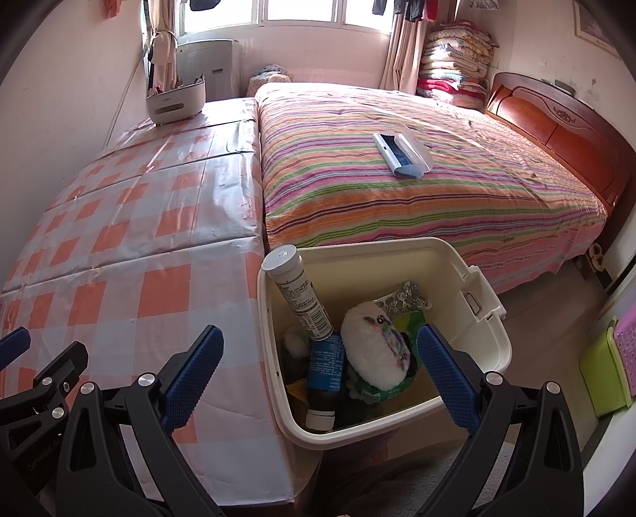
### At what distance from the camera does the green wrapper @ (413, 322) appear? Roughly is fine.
0.29 m.

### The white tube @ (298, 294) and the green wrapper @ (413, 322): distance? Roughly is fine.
0.17 m.

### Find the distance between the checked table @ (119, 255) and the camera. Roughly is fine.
0.22 m.

